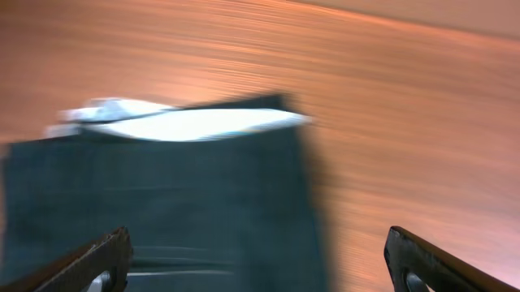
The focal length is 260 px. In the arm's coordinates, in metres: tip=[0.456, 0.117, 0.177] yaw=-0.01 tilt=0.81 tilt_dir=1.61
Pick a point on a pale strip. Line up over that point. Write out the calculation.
Pale strip: at (195, 122)
Spot straight below the gripper: (266, 242)
Error right in the picture ≈ -0.087 m
Error up in the picture ≈ 0.136 m
Picture right, in the arm's axes = (cos(yaw), sin(yaw)) = (cos(-0.01), sin(-0.01)) = (1.000, -0.010)
Picture up, in the arm's axes = (-sin(yaw), cos(yaw)) = (0.010, 1.000)
Move = error right × picture right + error up × picture up = -0.087 × (1.000, -0.010) + 0.136 × (0.010, 1.000) = (-0.086, 0.137) m
New position = tip + move = (0.456, 0.117) + (-0.086, 0.137) = (0.370, 0.254) m
Distance to move = √((-0.086)² + 0.137²) = 0.162 m
Lined up before the move (within 0.02 m)? 0.162 ≥ 0.02, so no
